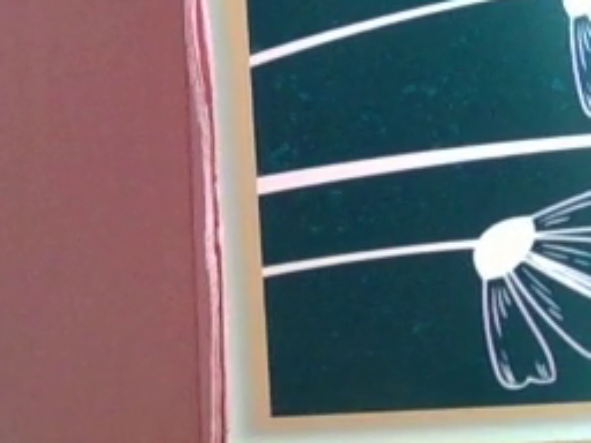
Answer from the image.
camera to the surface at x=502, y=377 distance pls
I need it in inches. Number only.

22.5

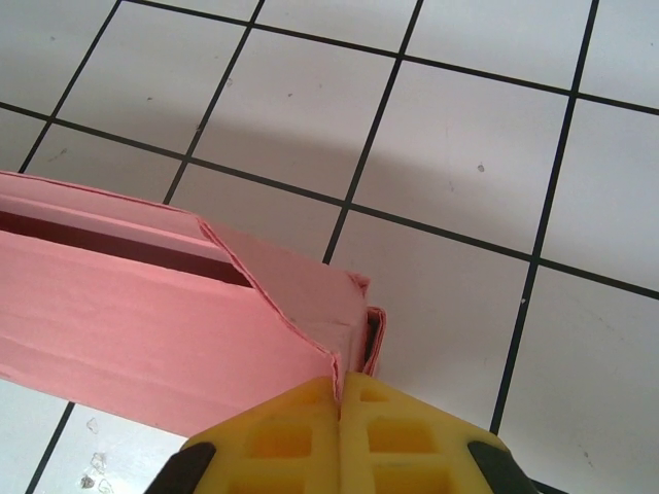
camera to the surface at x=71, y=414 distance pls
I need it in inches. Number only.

8.1

